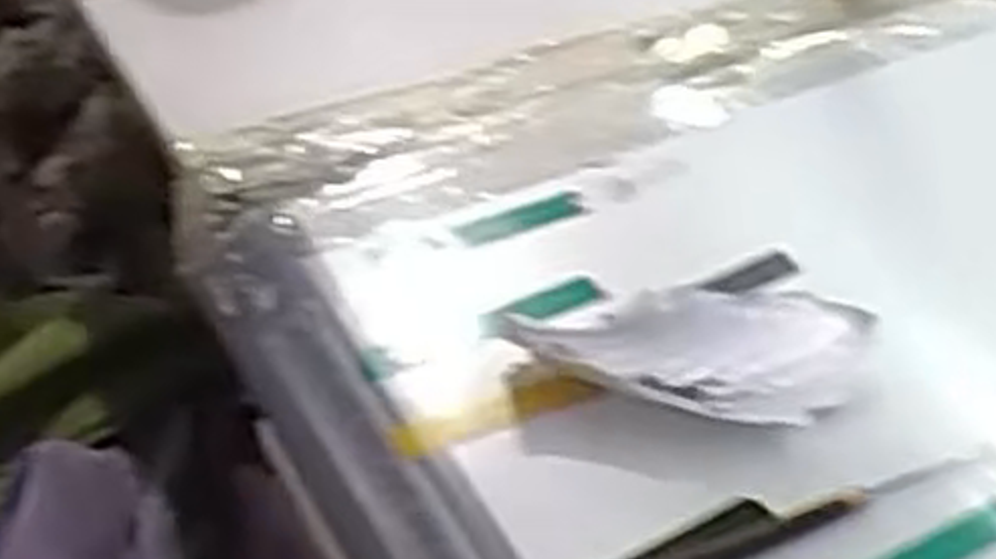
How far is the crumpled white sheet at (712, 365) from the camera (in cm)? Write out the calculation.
Edges: (504, 332), (873, 348)
Physical size ≈ 14.7 cm
Size in pixels = √((873 − 504)² + (348 − 332)²) = 369 px
Focal length ≈ 1580 px
Depth = focal length × physical size / size in pixels = 1580 × 14.7 / 369 = 62.9 cm
